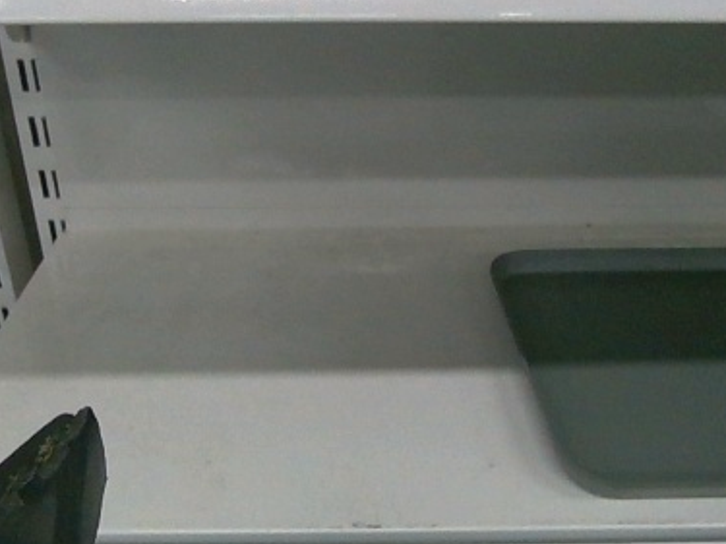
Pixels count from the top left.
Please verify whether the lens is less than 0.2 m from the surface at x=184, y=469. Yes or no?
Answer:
no
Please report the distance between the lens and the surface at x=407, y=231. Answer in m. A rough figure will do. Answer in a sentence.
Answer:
It's 0.68 m away.
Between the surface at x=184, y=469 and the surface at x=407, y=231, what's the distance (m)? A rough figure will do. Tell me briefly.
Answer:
About 0.31 m.
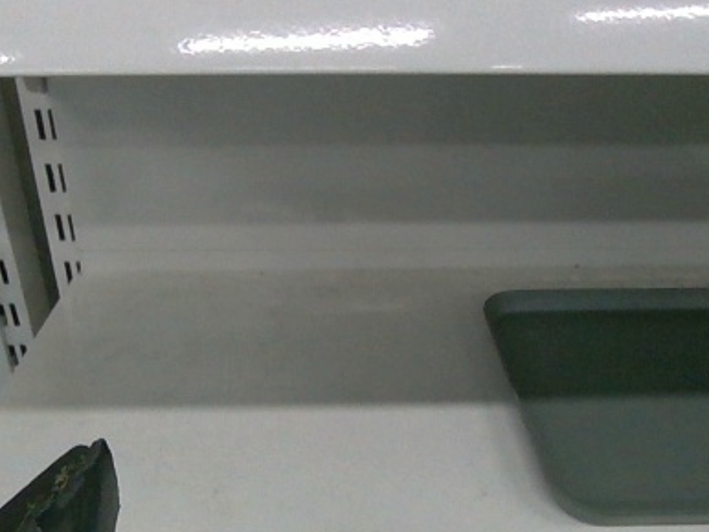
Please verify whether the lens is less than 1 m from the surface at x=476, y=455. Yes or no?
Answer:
yes
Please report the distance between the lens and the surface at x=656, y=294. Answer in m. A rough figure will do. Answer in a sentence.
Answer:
It's 0.64 m away.
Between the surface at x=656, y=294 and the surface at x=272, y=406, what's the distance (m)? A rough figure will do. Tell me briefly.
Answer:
About 0.35 m.
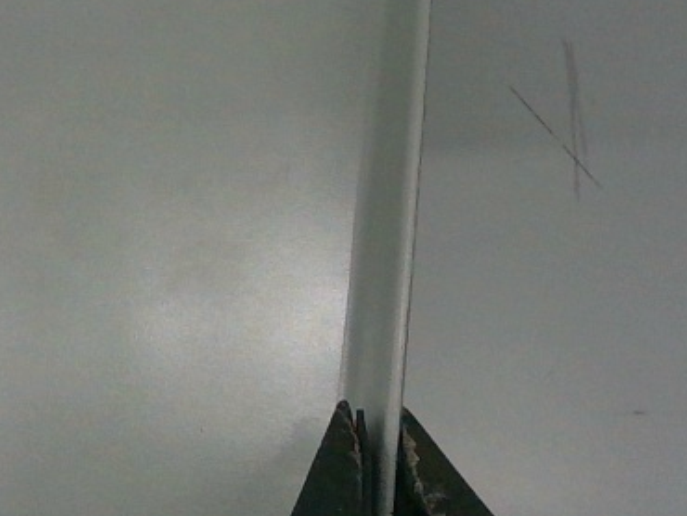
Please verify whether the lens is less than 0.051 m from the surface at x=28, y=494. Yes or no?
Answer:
no
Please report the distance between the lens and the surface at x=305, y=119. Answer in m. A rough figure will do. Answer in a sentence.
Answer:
It's 0.13 m away.
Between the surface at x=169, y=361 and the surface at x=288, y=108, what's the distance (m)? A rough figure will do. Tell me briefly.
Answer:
About 0.05 m.
